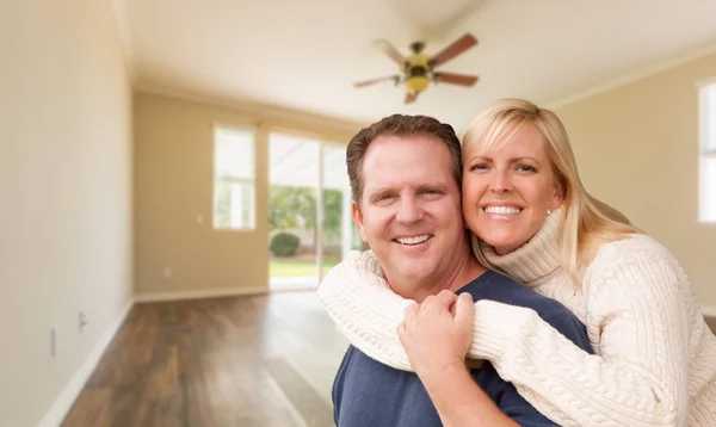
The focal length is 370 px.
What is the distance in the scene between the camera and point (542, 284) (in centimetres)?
91

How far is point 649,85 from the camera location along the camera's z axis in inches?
188

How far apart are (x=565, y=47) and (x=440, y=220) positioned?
4.28 metres

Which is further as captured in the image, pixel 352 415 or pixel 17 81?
pixel 17 81

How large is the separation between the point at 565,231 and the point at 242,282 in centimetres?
585

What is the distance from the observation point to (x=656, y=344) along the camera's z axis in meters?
0.64

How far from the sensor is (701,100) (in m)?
4.36

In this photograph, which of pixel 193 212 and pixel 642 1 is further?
pixel 193 212

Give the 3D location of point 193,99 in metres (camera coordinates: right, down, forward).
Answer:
(-2.53, -1.76, 5.77)

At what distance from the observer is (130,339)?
356 centimetres

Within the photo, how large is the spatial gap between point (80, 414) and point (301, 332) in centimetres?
200

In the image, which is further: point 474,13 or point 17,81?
point 474,13

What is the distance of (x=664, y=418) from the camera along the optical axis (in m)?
0.58

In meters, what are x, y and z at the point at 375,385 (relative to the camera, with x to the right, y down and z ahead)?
(0.04, 0.36, 0.78)

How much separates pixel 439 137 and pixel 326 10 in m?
3.15

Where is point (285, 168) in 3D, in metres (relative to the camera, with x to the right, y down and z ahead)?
(-1.43, -0.89, 7.41)

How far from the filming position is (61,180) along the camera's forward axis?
6.93 feet

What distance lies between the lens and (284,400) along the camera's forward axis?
2348mm

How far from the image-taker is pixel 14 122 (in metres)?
1.52

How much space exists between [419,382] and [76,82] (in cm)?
280

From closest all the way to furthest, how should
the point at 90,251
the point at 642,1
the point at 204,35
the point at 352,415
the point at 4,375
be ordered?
the point at 352,415
the point at 4,375
the point at 90,251
the point at 642,1
the point at 204,35

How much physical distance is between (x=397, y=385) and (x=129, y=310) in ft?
16.6

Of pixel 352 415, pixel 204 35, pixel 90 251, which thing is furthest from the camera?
pixel 204 35
